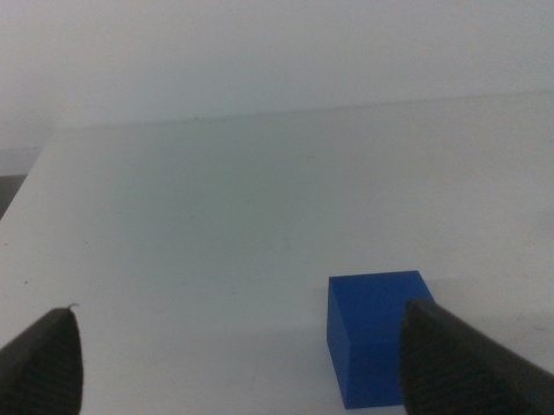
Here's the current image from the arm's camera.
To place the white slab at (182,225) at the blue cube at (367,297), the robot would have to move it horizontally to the right in the image.
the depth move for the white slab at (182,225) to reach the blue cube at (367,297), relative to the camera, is closer
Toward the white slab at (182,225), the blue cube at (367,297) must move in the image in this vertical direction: up.
